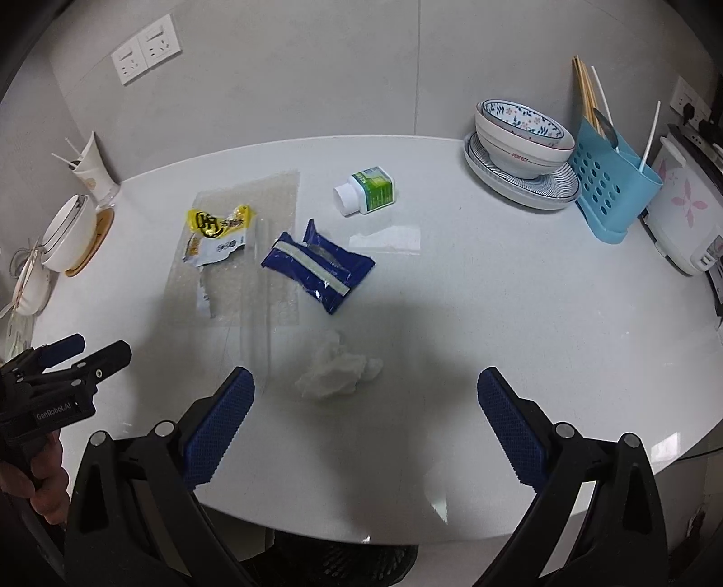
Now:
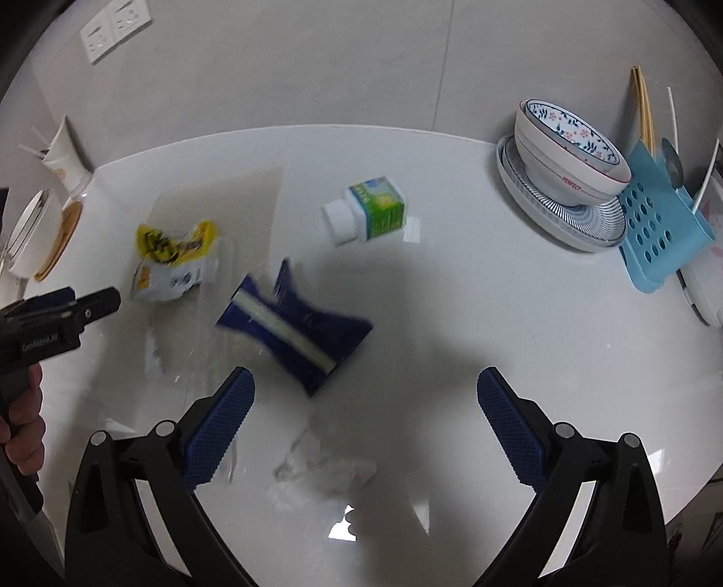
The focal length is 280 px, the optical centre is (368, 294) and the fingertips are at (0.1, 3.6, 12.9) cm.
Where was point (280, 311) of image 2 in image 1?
[309, 252]
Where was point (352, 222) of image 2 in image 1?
[356, 198]
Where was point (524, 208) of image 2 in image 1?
[490, 185]
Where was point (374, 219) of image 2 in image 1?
[371, 194]
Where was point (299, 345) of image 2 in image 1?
[323, 276]
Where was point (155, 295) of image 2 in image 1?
[204, 258]
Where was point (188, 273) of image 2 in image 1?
[233, 240]
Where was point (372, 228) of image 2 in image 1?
[370, 201]
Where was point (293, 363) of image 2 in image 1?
[318, 290]
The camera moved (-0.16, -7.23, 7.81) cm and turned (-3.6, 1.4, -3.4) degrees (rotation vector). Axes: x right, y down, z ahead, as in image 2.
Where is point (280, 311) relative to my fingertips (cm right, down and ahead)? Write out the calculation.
In image 1: (309, 252)
Lens distortion: small
Without the rotation = (309, 252) rotated by (3.6, -1.4, 3.4) degrees = (304, 230)
Parallax in y = 230 - 311 = -81 px
Pixels from centre = 230 - 294 = -64 px
Depth = (focal length * move down - pixels from centre * move ahead) / parallax = (280 * (-7.23) - (-64) * 7.81) / (-81) = (-2024.4 - (-499.84)) / (-81) = -1524.56 / (-81) = 18.8 cm
Right of the camera: about -6.1 cm
Down from the camera: about 1.2 cm
From the fingertips = (right, down, depth) - fingertips = (-6.1, 1.2, 18.8) - (0.1, 3.6, 12.9) = (-6.2, -2.4, 5.9) cm
Between the fingers? no
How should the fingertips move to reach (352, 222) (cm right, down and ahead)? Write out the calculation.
In image 1: (356, 198)
Lens distortion: too large to triangulate
Estimated depth: about 21.8 cm
Right of the camera = (x - centre x) * depth / focal length = (352 - 368) * 21.8 / 280 = -1.2 cm
Down from the camera = (y - centre y) * depth / focal length = (222 - 294) * 21.8 / 280 = -5.6 cm
From the fingertips = (right, down, depth) - fingertips = (-1.2, -5.6, 21.8) - (0.1, 3.6, 12.9) = (-1.3, -9.2, 8.9) cm
Between the fingers? no
